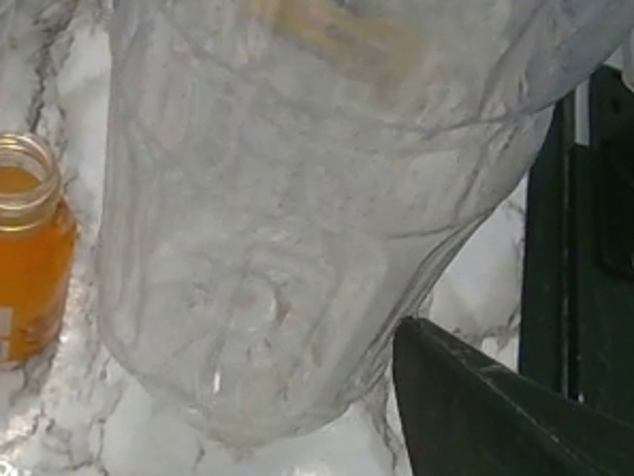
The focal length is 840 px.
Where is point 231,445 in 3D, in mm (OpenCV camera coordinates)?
(-42, 100, 402)

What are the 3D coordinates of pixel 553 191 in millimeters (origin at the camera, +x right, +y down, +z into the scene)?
(158, -32, 593)

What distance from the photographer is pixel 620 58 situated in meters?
0.701

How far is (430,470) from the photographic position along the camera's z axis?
132mm

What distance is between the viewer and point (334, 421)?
0.430m

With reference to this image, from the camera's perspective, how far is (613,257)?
1.824 ft

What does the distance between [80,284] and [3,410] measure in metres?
0.078

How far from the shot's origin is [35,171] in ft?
1.060

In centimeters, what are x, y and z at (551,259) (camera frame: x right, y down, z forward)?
(14.7, 1.3, 55.8)

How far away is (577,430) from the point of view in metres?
0.098

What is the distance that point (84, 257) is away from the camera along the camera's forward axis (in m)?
0.432

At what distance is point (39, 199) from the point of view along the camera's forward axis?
317mm

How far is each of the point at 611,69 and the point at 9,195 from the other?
51.4 centimetres

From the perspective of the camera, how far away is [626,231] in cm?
57.4

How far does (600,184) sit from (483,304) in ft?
0.481

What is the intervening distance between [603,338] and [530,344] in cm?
4.8
